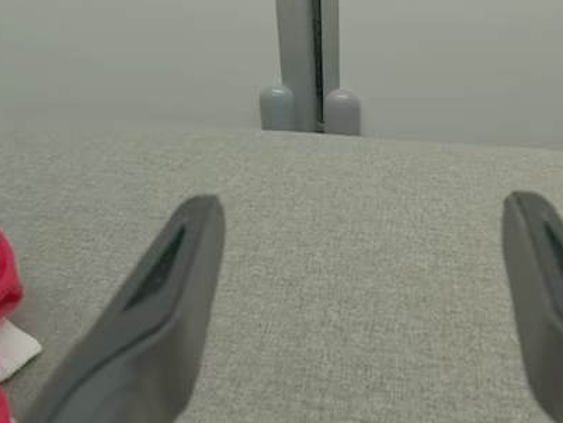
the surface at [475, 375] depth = 0.239 m
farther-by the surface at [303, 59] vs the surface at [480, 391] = 0.478 m
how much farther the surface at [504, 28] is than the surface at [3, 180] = 0.268 m
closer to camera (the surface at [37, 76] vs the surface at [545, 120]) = the surface at [545, 120]
